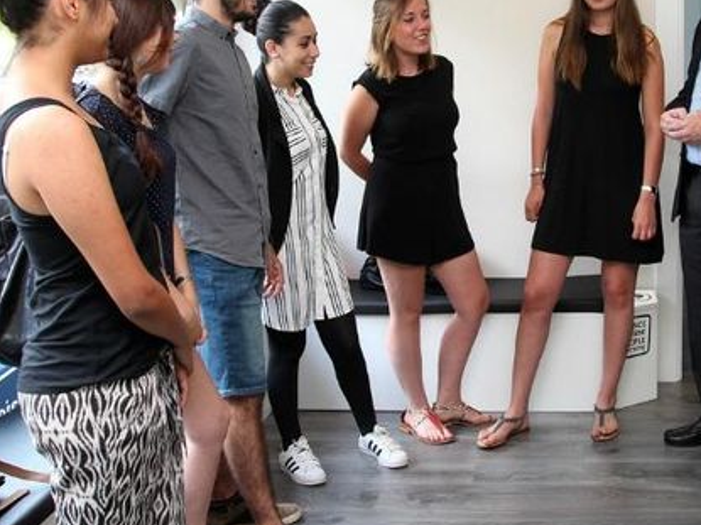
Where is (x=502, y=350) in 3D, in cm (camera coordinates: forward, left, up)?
(388, -58, -34)

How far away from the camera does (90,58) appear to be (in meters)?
1.73

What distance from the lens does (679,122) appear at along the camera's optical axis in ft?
10.1

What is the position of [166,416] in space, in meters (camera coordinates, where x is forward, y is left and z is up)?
(1.92, 0.33, -0.28)

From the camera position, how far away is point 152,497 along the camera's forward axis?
1.94 m

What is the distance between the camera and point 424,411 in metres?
3.75

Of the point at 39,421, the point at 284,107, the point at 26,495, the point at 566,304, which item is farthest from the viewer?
the point at 566,304

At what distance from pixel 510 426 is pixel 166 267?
1877mm

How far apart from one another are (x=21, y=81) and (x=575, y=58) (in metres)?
2.17

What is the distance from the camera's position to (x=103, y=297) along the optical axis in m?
1.76

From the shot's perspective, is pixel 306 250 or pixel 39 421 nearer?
pixel 39 421

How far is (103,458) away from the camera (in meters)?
1.81

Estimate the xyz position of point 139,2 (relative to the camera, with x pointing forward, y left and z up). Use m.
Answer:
(2.15, 0.43, 0.54)

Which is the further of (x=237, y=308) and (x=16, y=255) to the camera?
(x=237, y=308)

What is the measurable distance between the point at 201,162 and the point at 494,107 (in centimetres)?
196

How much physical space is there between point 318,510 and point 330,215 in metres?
0.92

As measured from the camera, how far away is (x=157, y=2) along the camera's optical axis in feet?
7.19

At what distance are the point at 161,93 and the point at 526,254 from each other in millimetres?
2229

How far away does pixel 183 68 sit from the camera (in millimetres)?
2427

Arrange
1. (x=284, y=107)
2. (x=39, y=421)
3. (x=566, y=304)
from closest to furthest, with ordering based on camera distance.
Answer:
(x=39, y=421)
(x=284, y=107)
(x=566, y=304)

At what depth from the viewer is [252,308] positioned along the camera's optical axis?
267 centimetres

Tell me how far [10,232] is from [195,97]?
0.66 meters
